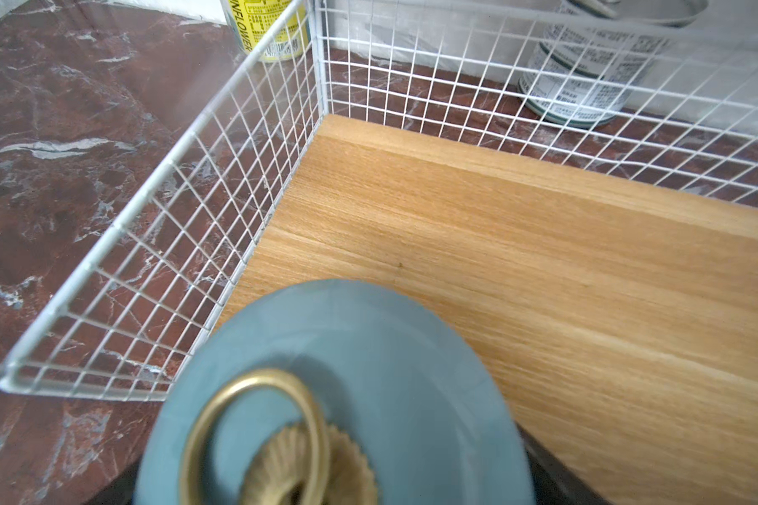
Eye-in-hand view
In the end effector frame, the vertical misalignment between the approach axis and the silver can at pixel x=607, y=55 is 11.2 centimetres up.
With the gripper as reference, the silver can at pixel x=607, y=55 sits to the right.
